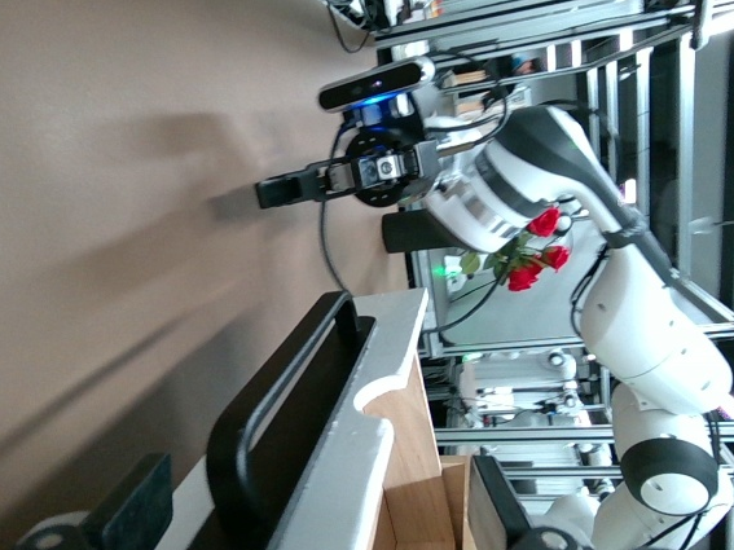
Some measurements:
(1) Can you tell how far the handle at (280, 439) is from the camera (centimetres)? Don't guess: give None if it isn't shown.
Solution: It's about 18 cm away.
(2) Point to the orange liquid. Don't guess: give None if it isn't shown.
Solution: None
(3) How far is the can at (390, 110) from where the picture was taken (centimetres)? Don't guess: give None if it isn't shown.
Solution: None
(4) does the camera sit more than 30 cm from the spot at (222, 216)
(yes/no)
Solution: yes
